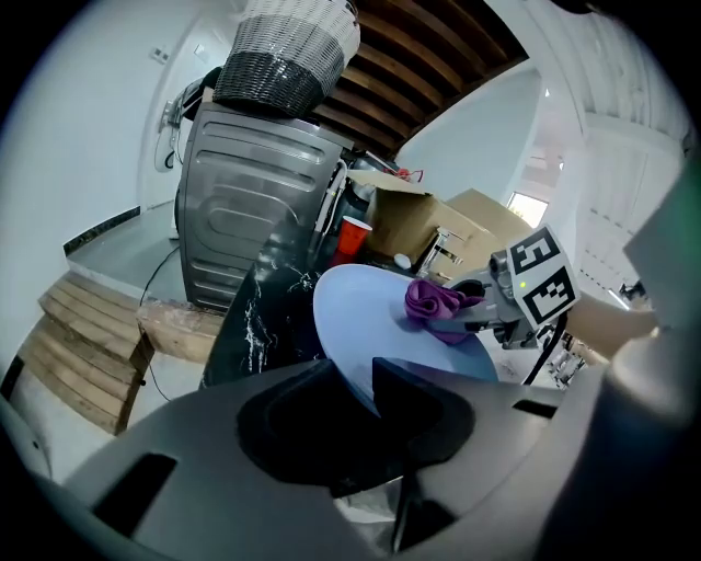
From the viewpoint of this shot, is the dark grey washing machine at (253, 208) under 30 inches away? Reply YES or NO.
YES

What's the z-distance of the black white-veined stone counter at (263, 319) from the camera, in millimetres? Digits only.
140

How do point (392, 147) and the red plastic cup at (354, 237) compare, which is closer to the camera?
red plastic cup at (354, 237)

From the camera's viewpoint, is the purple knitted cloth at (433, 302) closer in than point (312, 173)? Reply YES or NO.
YES

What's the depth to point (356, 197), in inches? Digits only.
54.7

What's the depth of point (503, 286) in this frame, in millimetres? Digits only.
150

